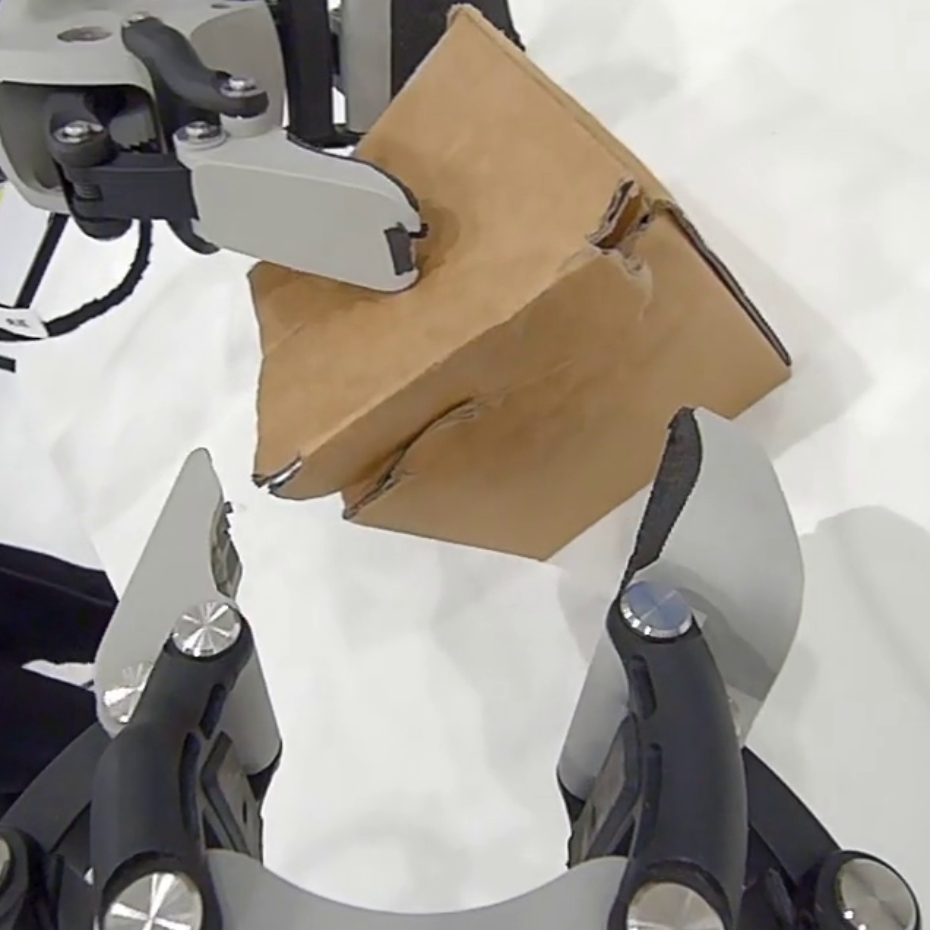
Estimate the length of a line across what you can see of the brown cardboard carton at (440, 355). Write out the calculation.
Actual size ≈ 8.9 cm
Edge pixels: (286, 500), (644, 165)
Size in the image = √((644 - 286)² + (500 - 165)²) = 490 px
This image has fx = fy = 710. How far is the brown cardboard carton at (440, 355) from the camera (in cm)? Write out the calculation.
Depth = focal length × actual size / size in the image = 710 × 8.9 / 490 = 12.9 cm
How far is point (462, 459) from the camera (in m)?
0.147
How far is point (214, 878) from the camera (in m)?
0.064
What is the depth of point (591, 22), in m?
0.224
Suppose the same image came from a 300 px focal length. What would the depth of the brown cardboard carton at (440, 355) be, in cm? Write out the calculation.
Depth = focal length × actual size / size in the image = 300 × 8.9 / 490 = 5.4 cm
